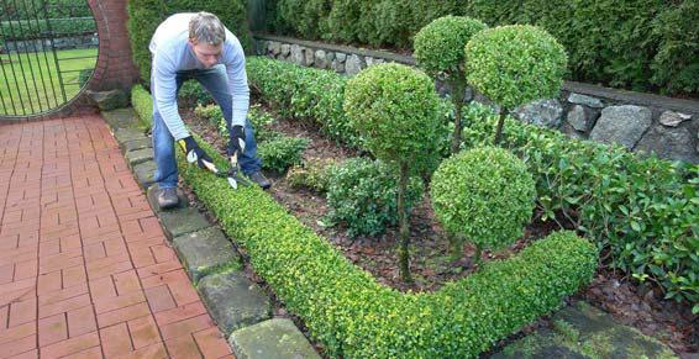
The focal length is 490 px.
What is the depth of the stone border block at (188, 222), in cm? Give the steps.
Edge pixels: (163, 225), (203, 214)
Actual size ≈ 29.1 cm
Size in pixels = √((203 − 163)² + (225 − 214)²) = 41 px
Distance = focal length × actual size ÷ size in pixels = 490 × 29.1 ÷ 41 = 347.8 cm
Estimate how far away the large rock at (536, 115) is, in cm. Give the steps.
Edge pixels: (515, 110), (561, 119)
Actual size ≈ 37.3 cm
Size in pixels = √((561 − 515)² + (119 − 110)²) = 47 px
Distance = focal length × actual size ÷ size in pixels = 490 × 37.3 ÷ 47 = 388.9 cm
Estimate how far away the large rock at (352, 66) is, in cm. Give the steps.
Edge pixels: (353, 54), (353, 75)
Actual size ≈ 26.4 cm
Size in pixels = 75 − 54 = 21 px
Distance = focal length × actual size ÷ size in pixels = 490 × 26.4 ÷ 21 = 616.0 cm
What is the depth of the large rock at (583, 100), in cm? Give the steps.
Edge pixels: (567, 97), (604, 104)
Actual size ≈ 27.0 cm
Size in pixels = √((604 − 567)² + (104 − 97)²) = 38 px
Distance = focal length × actual size ÷ size in pixels = 490 × 27.0 ÷ 38 = 348.2 cm
